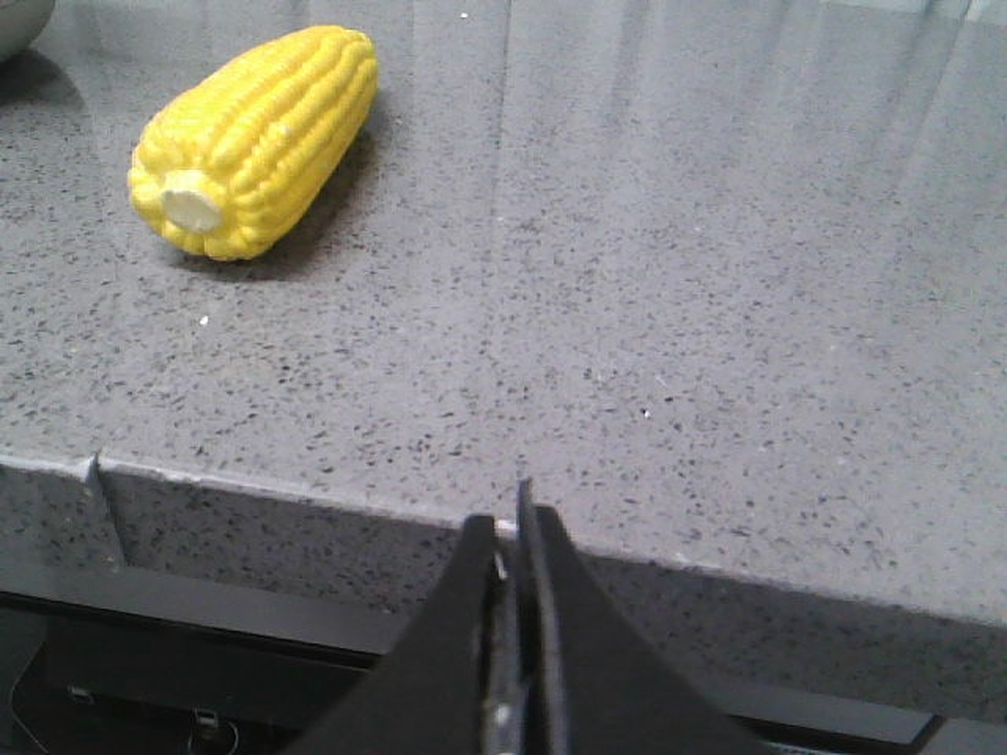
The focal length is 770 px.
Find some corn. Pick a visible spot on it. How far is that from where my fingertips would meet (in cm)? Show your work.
Where the fingertips would meet: at (518, 571), depth ≈ 11.7 cm
Corn: at (239, 156), depth ≈ 22.8 cm
Ahead = object depth - fingertip depth = 22.8 - 11.7 = 11.1 cm
Right of the fingertips ≈ -7.9 cm
Down from the fingertips ≈ -9.1 cm
Total distance = √(ahead² + right² + down²) = √(11.1² + (-7.9)² + (-9.1)²) = 16.4 cm
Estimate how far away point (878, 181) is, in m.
0.359
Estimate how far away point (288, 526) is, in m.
0.184
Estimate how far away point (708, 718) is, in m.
0.065
